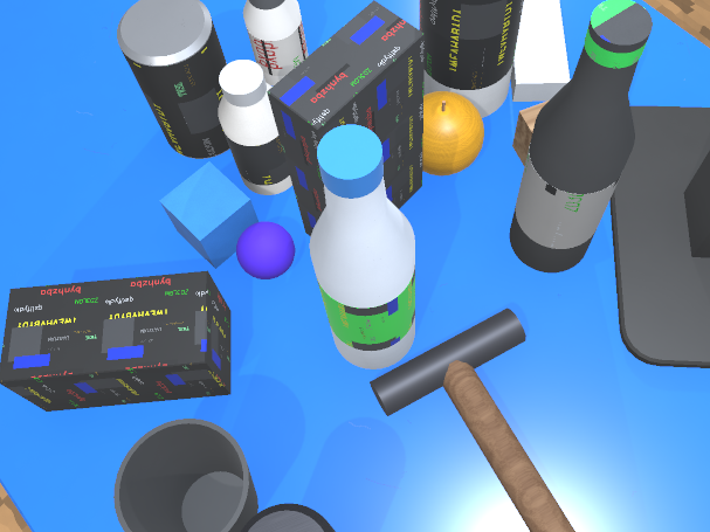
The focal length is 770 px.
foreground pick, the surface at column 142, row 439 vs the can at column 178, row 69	The surface at column 142, row 439.
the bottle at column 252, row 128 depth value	21 inches.
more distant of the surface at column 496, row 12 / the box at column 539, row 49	The box at column 539, row 49.
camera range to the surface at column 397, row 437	21 inches.
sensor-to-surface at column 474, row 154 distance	23 inches.
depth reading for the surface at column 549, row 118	18 inches.
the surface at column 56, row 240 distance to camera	24 inches.
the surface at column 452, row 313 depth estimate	22 inches.
